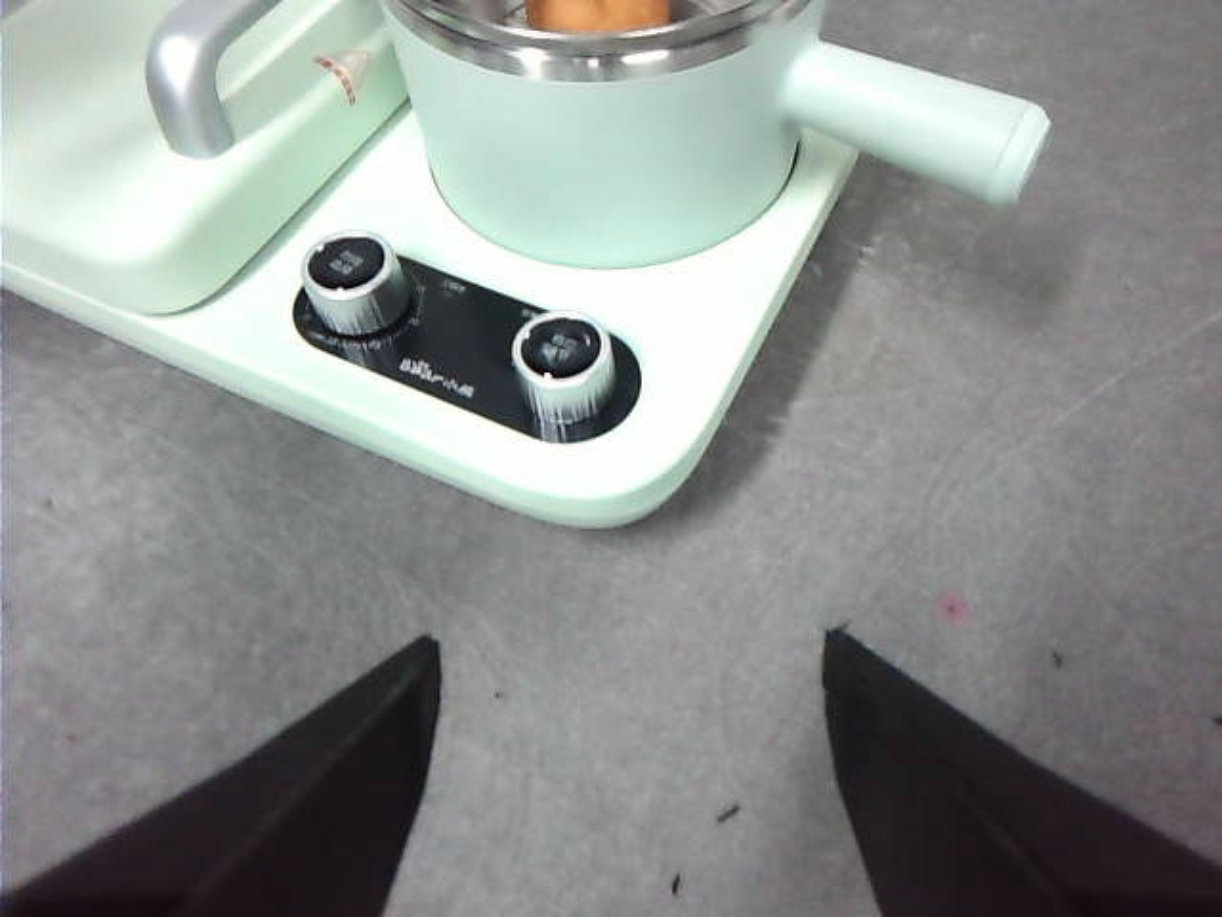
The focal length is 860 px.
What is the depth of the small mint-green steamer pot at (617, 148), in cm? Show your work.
True size ≈ 20.9 cm
Edges: (422, 133), (1045, 133)
Apparent size = 1045 - 422 = 623 px
Depth = focal length · true size / apparent size = 860 · 20.9 / 623 = 28.9 cm
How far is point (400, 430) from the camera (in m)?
0.290
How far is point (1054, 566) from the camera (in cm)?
31.5
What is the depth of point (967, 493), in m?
0.332
